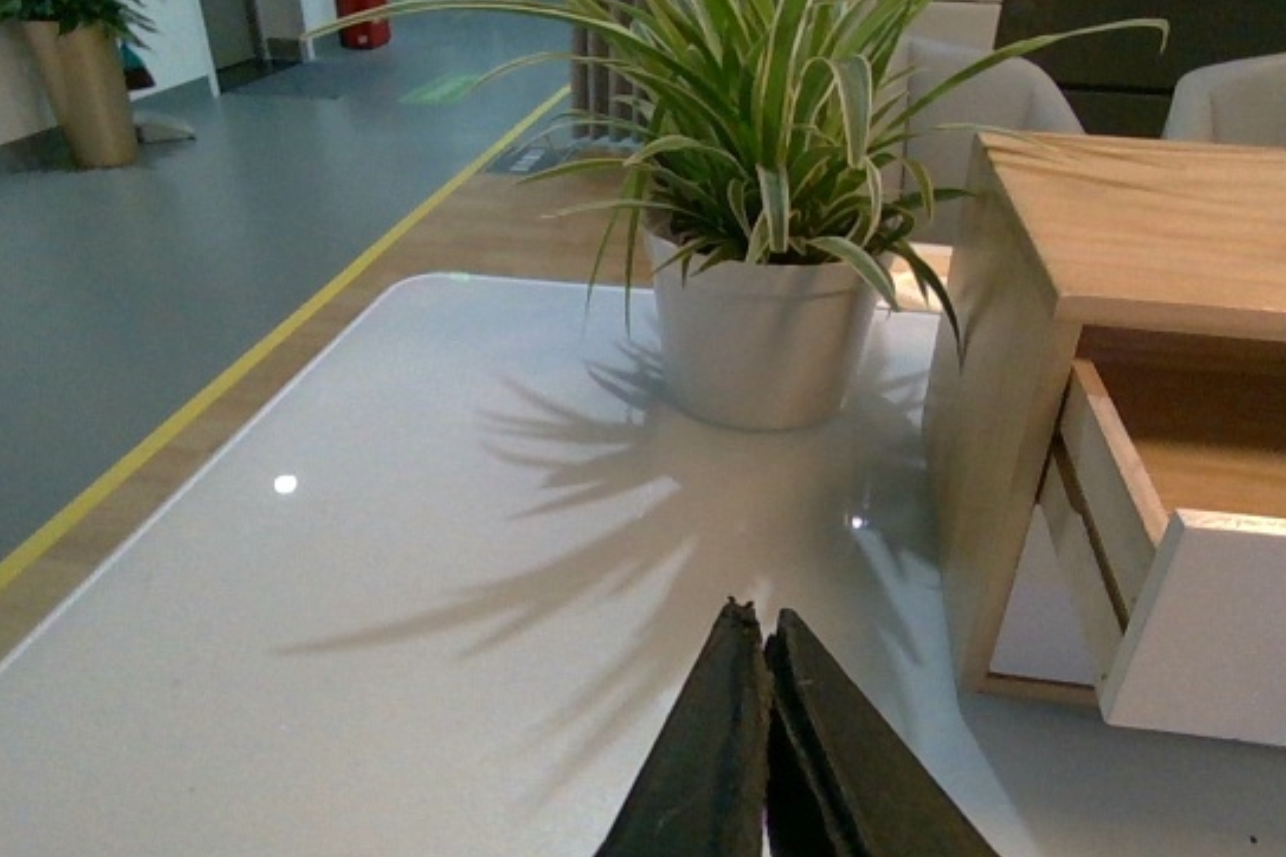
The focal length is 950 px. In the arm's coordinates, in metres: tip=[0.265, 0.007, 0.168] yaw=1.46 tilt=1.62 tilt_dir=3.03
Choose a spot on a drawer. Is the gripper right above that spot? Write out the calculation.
Drawer: at (1265, 626)
Going straight down, the gripper lands: below the picture
Error right in the picture ≈ 0.160 m
Error up in the picture ≈ 0.126 m
Picture right, in the arm's axes = (cos(yaw), sin(yaw)) = (cos(1.46), sin(1.46)) = (0.111, 0.994)
Picture up, in the arm's axes = (-sin(yaw), cos(yaw)) = (-0.994, 0.111)
Move = error right × picture right + error up × picture up = 0.160 × (0.111, 0.994) + 0.126 × (-0.994, 0.111) = (-0.107, 0.173) m
Goal = tip + move = (0.265, 0.007) + (-0.107, 0.173) = (0.158, 0.180) m
Distance to move = √((-0.107)² + 0.173²) = 0.203 m
Lined up (within 0.02 m)? 0.203 ≥ 0.02, so no
